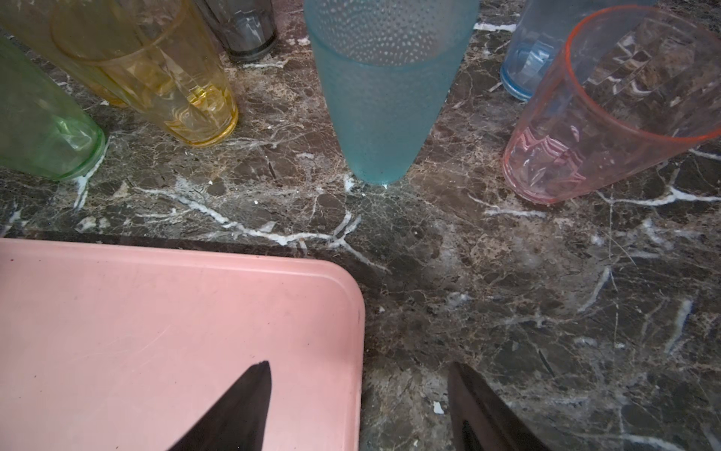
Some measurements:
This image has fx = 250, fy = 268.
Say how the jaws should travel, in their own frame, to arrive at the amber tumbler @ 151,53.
Left by 0.119 m, then up by 0.109 m, then forward by 0.118 m
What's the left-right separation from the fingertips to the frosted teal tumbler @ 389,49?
Right by 0.015 m
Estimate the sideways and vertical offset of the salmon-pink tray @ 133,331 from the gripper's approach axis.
Left by 0.162 m, then down by 0.056 m
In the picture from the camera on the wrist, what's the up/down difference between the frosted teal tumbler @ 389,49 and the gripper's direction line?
Up by 0.104 m
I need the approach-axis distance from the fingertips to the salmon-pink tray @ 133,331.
0.076 m
